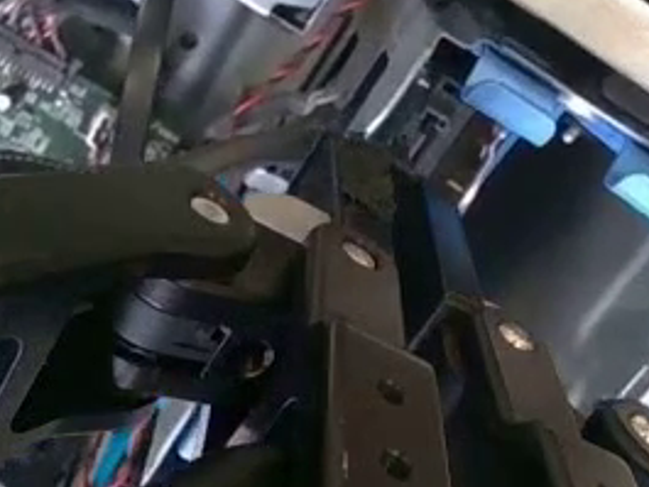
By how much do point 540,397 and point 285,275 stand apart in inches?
1.31

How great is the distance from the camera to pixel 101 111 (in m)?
0.30

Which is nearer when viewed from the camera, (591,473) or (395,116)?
(591,473)

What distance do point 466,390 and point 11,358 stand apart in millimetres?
53

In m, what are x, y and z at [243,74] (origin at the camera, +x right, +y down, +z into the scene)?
(-0.026, -0.054, 0.311)

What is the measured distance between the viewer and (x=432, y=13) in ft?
0.57

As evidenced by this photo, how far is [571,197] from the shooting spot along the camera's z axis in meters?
0.24

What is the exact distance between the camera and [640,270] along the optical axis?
0.682ft

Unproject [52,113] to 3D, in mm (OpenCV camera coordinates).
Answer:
(-85, -41, 304)

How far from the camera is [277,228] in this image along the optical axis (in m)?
0.12

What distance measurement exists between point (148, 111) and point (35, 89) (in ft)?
0.33

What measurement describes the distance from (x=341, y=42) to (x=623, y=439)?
0.13 m

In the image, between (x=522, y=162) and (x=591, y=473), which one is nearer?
(x=591, y=473)

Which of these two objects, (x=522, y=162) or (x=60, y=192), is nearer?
(x=60, y=192)

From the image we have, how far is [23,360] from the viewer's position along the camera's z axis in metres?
0.09

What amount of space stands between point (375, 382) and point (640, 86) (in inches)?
3.54

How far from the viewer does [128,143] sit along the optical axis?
0.22 meters

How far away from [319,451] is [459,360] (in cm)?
4.4

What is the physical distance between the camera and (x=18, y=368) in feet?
0.30

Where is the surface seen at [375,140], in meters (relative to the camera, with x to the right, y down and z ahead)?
(0.009, -0.018, 0.173)

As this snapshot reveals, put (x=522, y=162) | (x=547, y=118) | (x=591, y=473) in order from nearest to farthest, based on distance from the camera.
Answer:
1. (x=591, y=473)
2. (x=547, y=118)
3. (x=522, y=162)

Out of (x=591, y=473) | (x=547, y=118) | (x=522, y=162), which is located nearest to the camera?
(x=591, y=473)

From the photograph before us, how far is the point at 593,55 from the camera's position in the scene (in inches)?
5.81
